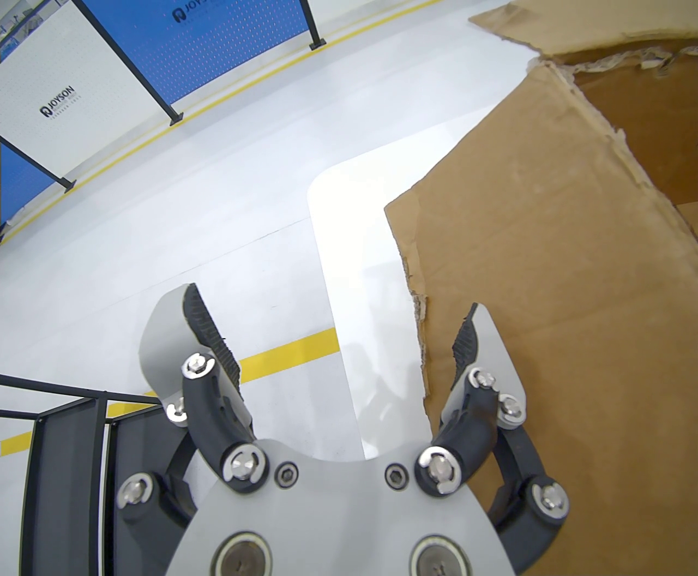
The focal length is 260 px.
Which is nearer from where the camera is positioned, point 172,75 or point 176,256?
point 176,256

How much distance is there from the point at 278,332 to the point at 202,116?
214.9 centimetres

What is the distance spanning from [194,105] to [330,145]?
1.727 m

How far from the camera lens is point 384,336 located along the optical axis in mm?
243

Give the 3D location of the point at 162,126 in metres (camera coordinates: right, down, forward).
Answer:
(-1.627, -1.549, 2.290)

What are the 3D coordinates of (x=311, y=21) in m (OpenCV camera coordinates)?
(-0.222, -2.196, 1.963)

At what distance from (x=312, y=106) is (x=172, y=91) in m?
1.455

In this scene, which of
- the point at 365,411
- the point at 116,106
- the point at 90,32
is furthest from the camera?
the point at 116,106

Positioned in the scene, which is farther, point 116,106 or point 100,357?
point 116,106

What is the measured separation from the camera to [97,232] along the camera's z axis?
1.824 meters

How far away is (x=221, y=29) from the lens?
188.7cm

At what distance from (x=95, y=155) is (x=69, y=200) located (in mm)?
515

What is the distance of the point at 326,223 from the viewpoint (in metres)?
0.324

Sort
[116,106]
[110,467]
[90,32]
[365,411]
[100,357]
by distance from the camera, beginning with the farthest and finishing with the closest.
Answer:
[116,106], [90,32], [100,357], [110,467], [365,411]

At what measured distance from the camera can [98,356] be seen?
1.293m

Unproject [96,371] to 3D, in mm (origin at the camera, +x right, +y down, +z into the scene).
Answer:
(-1231, 390, 1257)

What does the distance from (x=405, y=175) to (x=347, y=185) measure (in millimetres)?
76

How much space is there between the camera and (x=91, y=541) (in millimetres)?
516

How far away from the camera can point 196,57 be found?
1.993 meters

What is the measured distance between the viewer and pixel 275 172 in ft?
4.950

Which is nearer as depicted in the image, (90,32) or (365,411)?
(365,411)

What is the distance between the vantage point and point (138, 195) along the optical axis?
1870 millimetres

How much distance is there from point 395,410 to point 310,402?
812 millimetres
